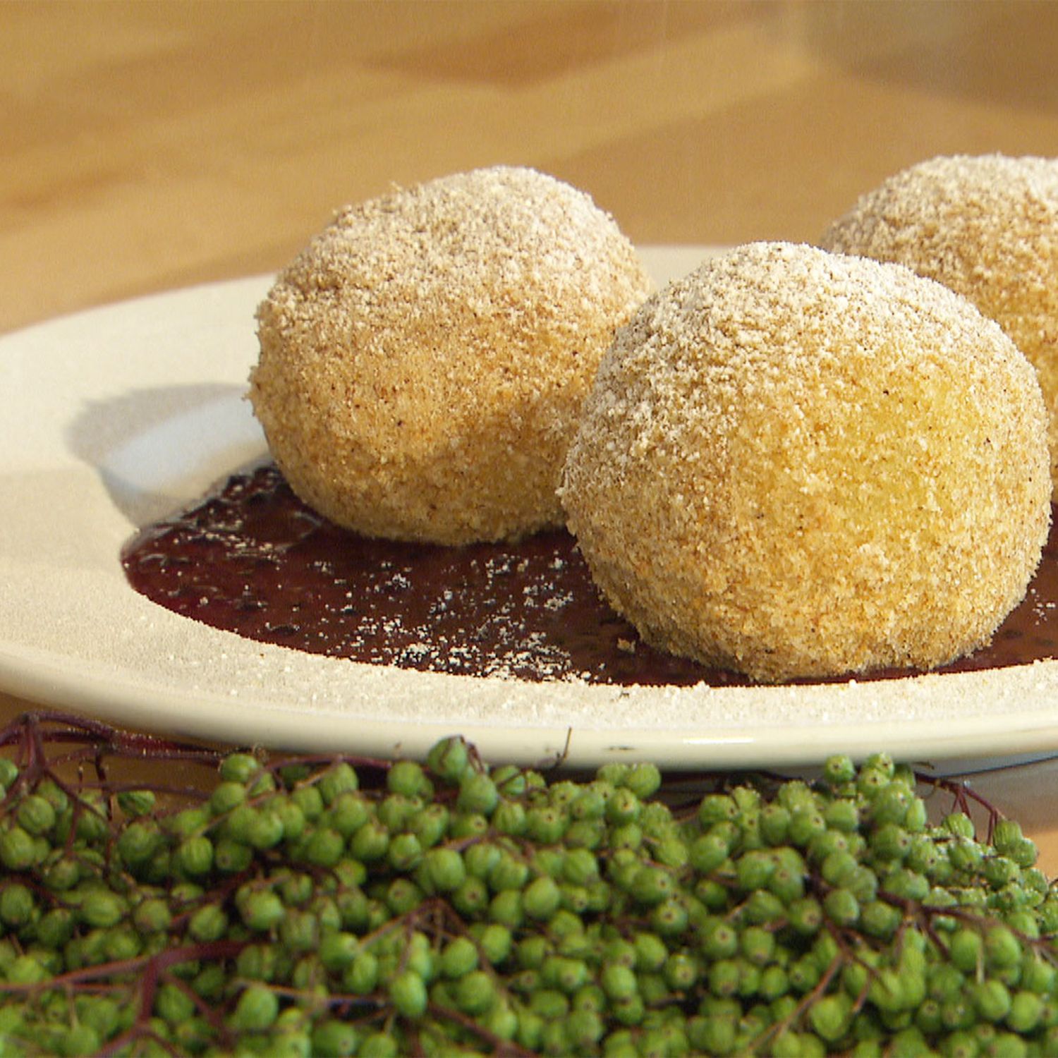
is the breadcrumb-coated dumpling at x=810, y=467 thinner than 3.7 cm across
(yes/no)
=> No
distance camera the breadcrumb-coated dumpling at x=810, y=467
Give it in centimeters. Number only.
=> 33.3
